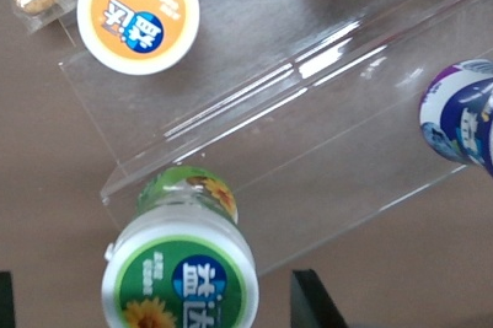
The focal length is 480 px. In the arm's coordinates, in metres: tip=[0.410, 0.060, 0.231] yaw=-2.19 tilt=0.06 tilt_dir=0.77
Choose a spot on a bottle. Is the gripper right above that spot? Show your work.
Bottle: pixel (178, 284)
Going straight down, the gripper lands at: (158, 267)
Offset right in the picture: about 0.006 m
Offset up in the picture: about -0.005 m
Picture right, in the arm's axes = (cos(yaw), sin(yaw)) = (cos(-2.19), sin(-2.19)) = (-0.580, -0.814)
Picture up, in the arm's axes = (-sin(yaw), cos(yaw)) = (0.814, -0.580)
Move = offset right * picture right + offset up * picture up = 0.006 * (-0.580, -0.814) + (-0.005) * (0.814, -0.580) = (-0.008, -0.002) m
Target = tip + move = (0.410, 0.060) + (-0.008, -0.002) = (0.402, 0.058) m
Distance to move = sqrt((-0.008)^2 + (-0.002)^2) = 0.008 m
Lined up (within 0.02 m)? 0.008 < 0.02, so yes
